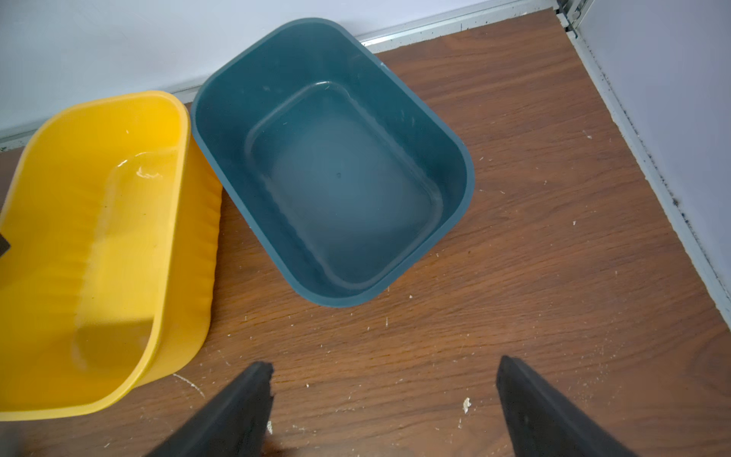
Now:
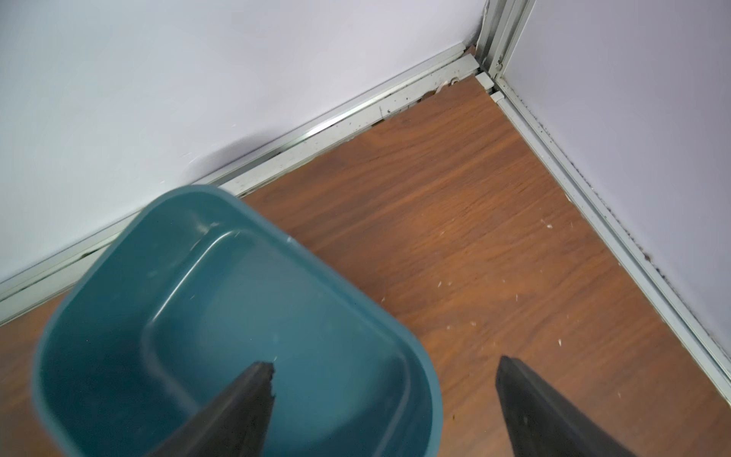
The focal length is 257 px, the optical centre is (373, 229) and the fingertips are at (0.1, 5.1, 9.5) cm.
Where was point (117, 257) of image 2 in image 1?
[252, 57]
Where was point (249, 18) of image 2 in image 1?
out of view
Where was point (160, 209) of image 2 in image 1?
[291, 30]
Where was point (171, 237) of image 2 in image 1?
[287, 62]
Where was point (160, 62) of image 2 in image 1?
out of view
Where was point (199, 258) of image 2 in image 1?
[296, 94]
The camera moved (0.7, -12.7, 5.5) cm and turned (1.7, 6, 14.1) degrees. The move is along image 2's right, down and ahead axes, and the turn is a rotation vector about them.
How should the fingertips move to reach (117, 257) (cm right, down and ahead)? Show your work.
In image 1: (252, 57)
Lens distortion: small, but non-square pixels can throw off triangulation
Estimated depth: about 17.3 cm
Right of the camera: about -17.4 cm
Down from the camera: about 1.7 cm
Offset = (right, down, depth) - fingertips = (-17.4, 1.7, 17.3) - (0.1, 5.1, 9.5) = (-17.5, -3.4, 7.8) cm
Between the fingers? no
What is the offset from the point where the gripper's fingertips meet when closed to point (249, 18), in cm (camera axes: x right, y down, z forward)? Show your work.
In image 1: out of view, so can't triangulate
Estimated depth: about 17.6 cm
Right of the camera: about -8.6 cm
Down from the camera: about -13.5 cm
Offset = (right, down, depth) - fingertips = (-8.6, -13.5, 17.6) - (0.1, 5.1, 9.5) = (-8.7, -18.6, 8.1) cm
Between the fingers? no
